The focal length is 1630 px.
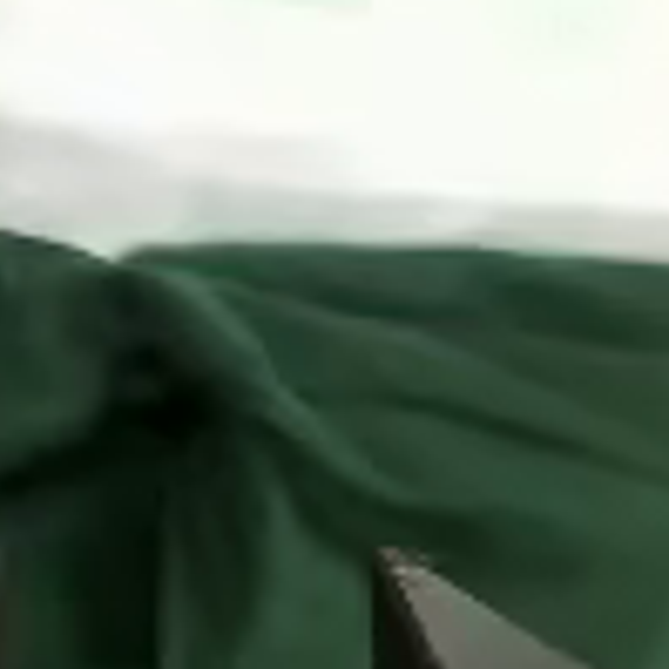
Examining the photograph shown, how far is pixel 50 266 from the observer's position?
0.263m

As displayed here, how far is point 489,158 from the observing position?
0.338 metres

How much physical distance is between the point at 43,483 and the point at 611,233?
6.14 inches

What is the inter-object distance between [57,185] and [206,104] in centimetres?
3.4

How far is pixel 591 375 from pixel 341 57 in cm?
10.2

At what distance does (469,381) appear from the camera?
0.338 metres

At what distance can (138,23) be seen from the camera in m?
0.275

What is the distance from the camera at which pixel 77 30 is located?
0.267 meters

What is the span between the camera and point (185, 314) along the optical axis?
10.99 inches

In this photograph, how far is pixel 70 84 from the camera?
26.7 centimetres

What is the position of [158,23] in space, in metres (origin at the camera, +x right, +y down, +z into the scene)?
(-0.030, -0.053, 0.278)

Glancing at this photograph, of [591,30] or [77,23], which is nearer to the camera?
[77,23]

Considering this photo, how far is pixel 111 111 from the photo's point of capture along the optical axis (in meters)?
0.273

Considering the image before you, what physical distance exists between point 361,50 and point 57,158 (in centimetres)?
7.2

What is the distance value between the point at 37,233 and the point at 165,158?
0.095 feet

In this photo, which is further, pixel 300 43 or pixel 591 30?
pixel 591 30

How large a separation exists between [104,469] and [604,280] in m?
0.138

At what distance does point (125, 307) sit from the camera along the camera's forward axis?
0.275 metres

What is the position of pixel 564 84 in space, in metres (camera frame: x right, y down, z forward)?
(0.049, -0.053, 0.353)

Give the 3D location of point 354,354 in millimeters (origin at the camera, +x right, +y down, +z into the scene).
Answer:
(4, 4, 315)

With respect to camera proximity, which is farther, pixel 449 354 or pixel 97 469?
pixel 449 354
